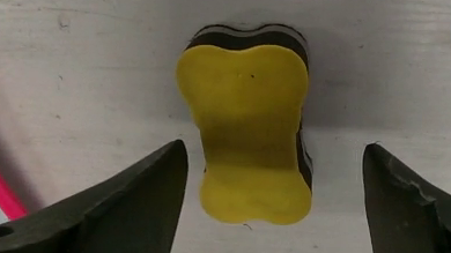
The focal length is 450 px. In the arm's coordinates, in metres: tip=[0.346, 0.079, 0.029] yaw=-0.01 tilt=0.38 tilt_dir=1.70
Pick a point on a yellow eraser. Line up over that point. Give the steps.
Yellow eraser: pixel (242, 79)
Spot straight below the gripper: (273, 152)
Error right in the picture ≈ -0.009 m
Error up in the picture ≈ 0.028 m
Picture right, in the arm's axes = (cos(yaw), sin(yaw)) = (cos(-0.01), sin(-0.01)) = (1.000, -0.010)
Picture up, in the arm's axes = (-sin(yaw), cos(yaw)) = (0.010, 1.000)
Move = error right · picture right + error up · picture up = -0.009 · (1.000, -0.010) + 0.028 · (0.010, 1.000) = (-0.009, 0.028) m
Goal = tip + move = (0.346, 0.079) + (-0.009, 0.028) = (0.337, 0.107) m
Length of the move = √((-0.009)² + 0.028²) = 0.029 m
Lined up to begin with (within 0.02 m)? 0.029 ≥ 0.02, so no
